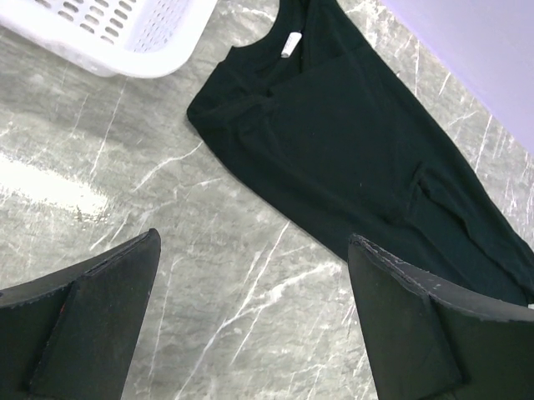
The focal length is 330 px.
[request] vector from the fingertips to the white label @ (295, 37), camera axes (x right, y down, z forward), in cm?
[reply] [4.0, -20.5, 21.9]
